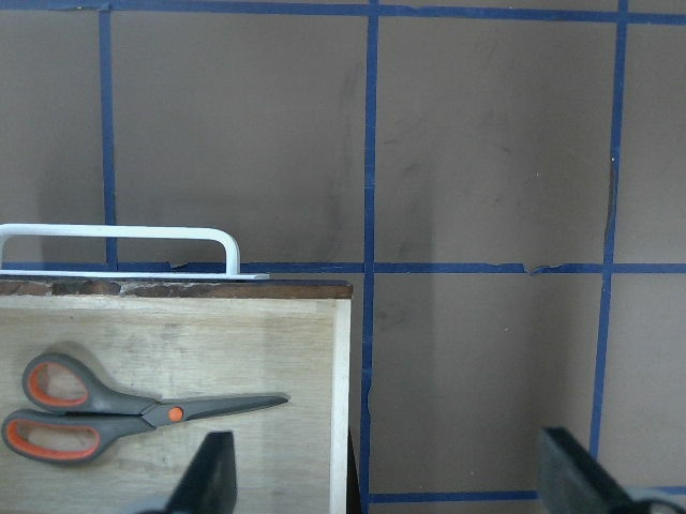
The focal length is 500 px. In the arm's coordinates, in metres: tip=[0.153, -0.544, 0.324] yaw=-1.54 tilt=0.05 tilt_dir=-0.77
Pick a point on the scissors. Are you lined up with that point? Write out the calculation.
Scissors: at (89, 417)
Where the gripper would land: (346, 297)
Offset right in the image ~ -0.191 m
Offset up in the image ~ -0.066 m
Image right, in the arm's axes = (cos(yaw), sin(yaw)) = (cos(-1.54), sin(-1.54)) = (0.031, -1.000)
Image up, in the arm's axes = (-sin(yaw), cos(yaw)) = (1.000, 0.031)
Move = offset right * image right + offset up * image up = -0.191 * (0.031, -1.000) + (-0.066) * (1.000, 0.031) = (-0.072, 0.189) m
Target = tip + move = (0.153, -0.544) + (-0.072, 0.189) = (0.081, -0.355) m
Length of the move = sqrt((-0.072)**2 + 0.189**2) = 0.202 m
Lined up (within 0.02 m)? 0.202 >= 0.02, so no
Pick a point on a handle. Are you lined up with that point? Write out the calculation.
Handle: at (46, 438)
Where the gripper would land: (346, 297)
Offset right in the image ~ -0.225 m
Offset up in the image ~ -0.083 m
Image right, in the arm's axes = (cos(yaw), sin(yaw)) = (cos(-1.54), sin(-1.54)) = (0.031, -1.000)
Image up, in the arm's axes = (-sin(yaw), cos(yaw)) = (1.000, 0.031)
Move = offset right * image right + offset up * image up = -0.225 * (0.031, -1.000) + (-0.083) * (1.000, 0.031) = (-0.090, 0.222) m
Target = tip + move = (0.153, -0.544) + (-0.090, 0.222) = (0.063, -0.322) m
Length of the move = sqrt((-0.090)**2 + 0.222**2) = 0.240 m
Lined up (within 0.02 m)? 0.240 >= 0.02, so no
